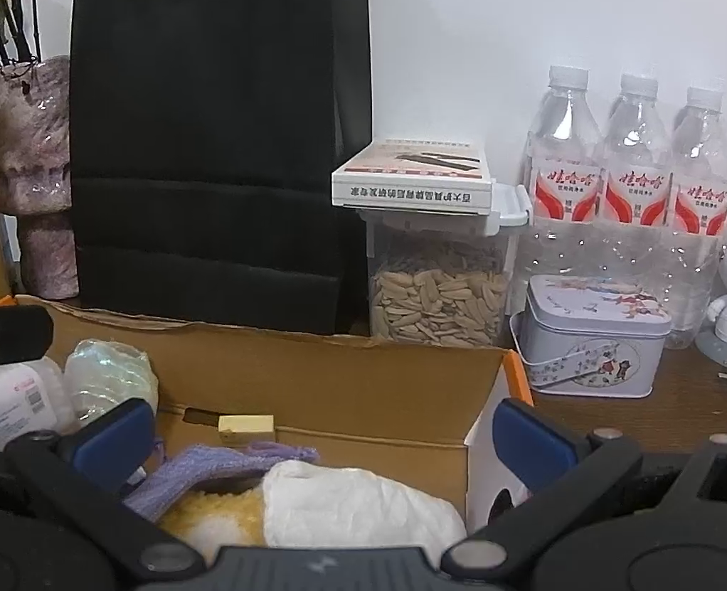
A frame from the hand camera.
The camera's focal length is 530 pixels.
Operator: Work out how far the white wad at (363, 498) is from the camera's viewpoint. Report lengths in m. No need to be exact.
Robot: I'd estimate 0.19 m.
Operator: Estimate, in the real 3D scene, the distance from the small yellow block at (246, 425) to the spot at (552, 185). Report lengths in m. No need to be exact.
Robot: Close to 0.28 m.
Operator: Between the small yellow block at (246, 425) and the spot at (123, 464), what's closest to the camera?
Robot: The spot at (123, 464).
